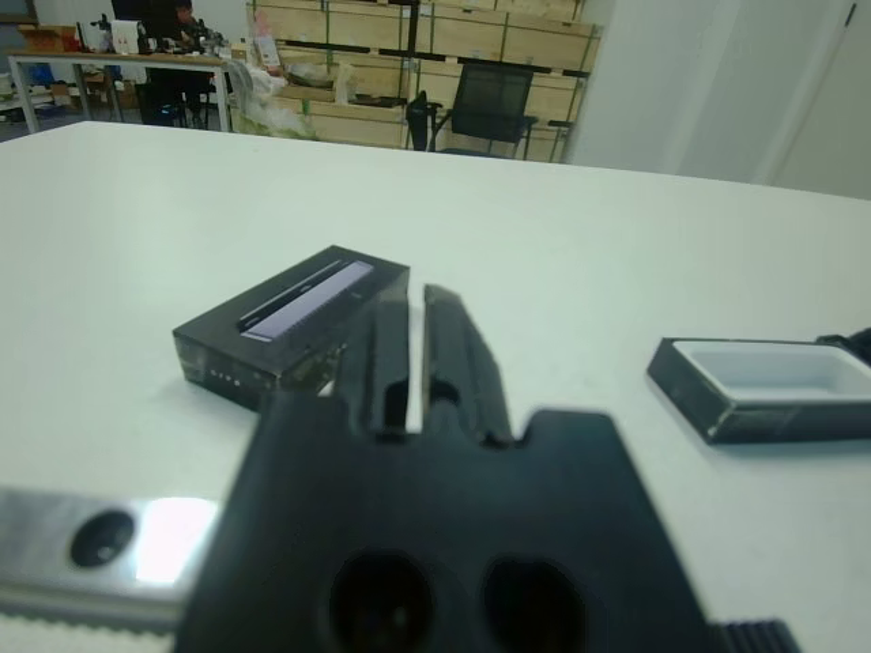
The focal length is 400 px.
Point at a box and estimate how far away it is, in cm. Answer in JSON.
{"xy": [279, 336], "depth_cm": 16.9}
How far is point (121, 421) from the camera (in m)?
0.155
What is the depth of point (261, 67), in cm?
268.9
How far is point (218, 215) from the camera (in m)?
0.342
